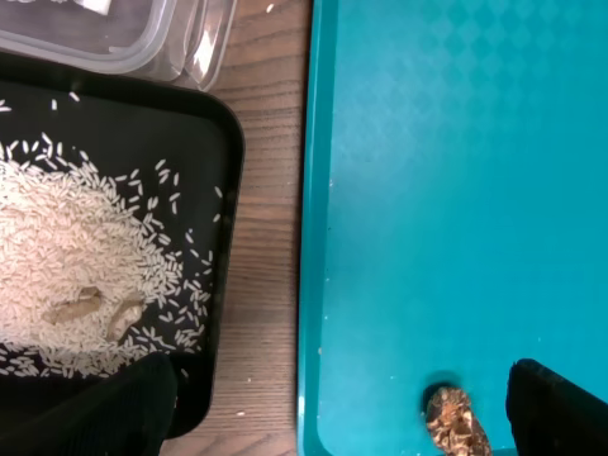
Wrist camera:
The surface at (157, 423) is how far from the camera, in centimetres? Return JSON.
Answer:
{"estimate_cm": 9.1}
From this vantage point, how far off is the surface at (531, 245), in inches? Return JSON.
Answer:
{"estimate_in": 10.9}
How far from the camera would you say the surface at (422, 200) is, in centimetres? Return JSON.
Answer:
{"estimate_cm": 26.2}
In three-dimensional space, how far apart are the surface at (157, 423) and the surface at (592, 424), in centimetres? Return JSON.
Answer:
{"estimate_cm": 8.3}
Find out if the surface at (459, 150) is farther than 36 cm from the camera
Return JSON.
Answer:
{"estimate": false}
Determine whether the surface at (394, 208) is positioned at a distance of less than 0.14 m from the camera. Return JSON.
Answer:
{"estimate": false}
